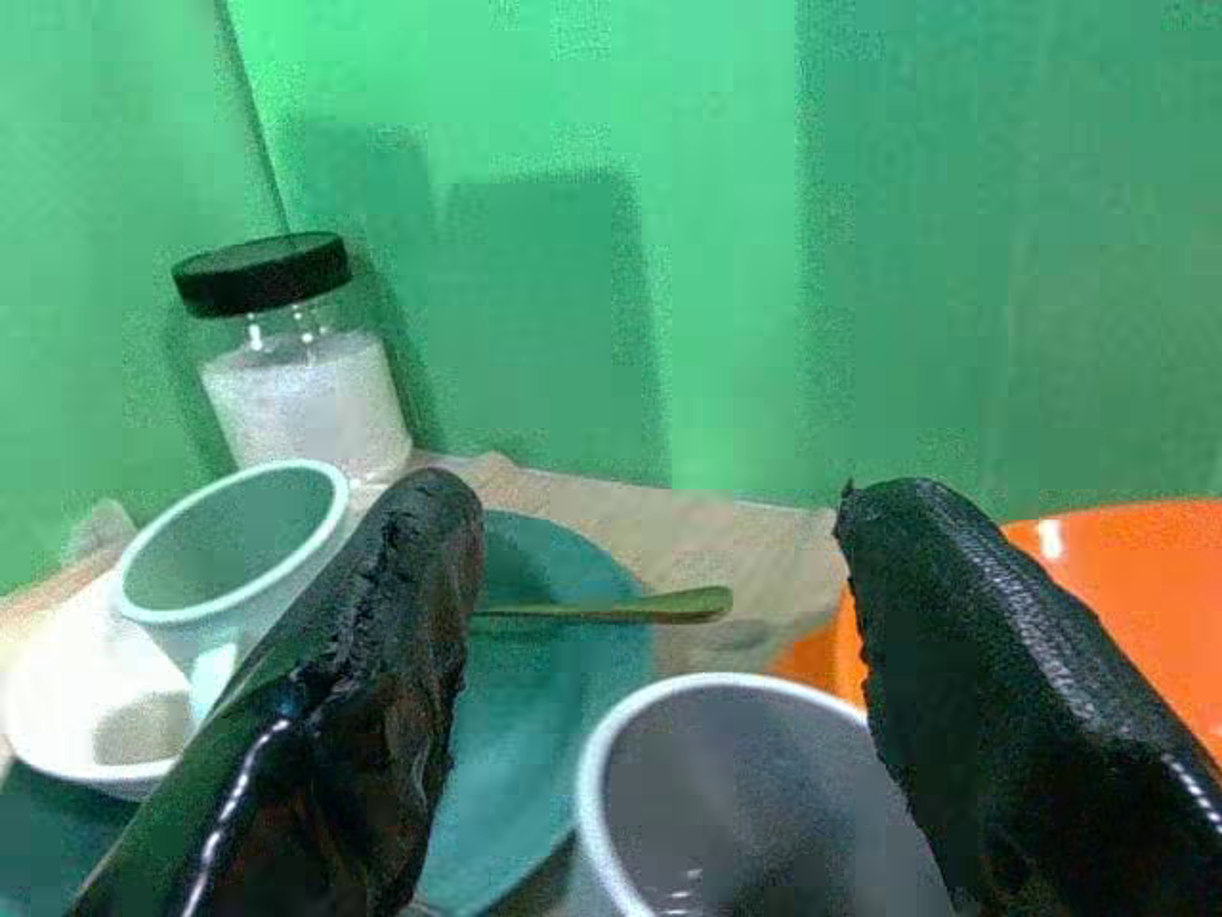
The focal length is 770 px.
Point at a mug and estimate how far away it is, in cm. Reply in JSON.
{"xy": [226, 558], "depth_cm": 29.4}
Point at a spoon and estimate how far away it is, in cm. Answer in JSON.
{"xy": [694, 606], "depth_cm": 31.7}
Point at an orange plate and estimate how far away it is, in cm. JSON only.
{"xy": [1142, 562], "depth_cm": 24.7}
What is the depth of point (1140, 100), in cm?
26.0
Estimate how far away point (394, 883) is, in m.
0.07
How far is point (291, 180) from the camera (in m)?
0.47
